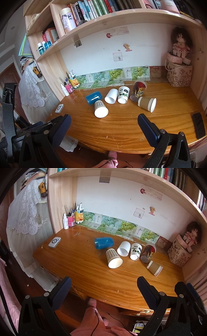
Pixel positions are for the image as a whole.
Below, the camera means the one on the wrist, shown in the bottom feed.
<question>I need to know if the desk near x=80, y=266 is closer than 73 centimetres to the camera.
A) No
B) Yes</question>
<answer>B) Yes</answer>
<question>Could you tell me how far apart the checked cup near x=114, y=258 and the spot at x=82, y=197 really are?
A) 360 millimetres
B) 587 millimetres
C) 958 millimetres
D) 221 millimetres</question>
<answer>B) 587 millimetres</answer>
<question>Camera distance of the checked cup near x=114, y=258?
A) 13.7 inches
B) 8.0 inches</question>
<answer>A) 13.7 inches</answer>
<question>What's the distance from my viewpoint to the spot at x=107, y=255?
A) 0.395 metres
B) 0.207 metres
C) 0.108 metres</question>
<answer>A) 0.395 metres</answer>
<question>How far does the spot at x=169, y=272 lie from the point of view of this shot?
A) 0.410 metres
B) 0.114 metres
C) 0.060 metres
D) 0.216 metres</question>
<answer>A) 0.410 metres</answer>
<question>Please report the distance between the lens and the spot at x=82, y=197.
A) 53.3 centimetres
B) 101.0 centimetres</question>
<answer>A) 53.3 centimetres</answer>
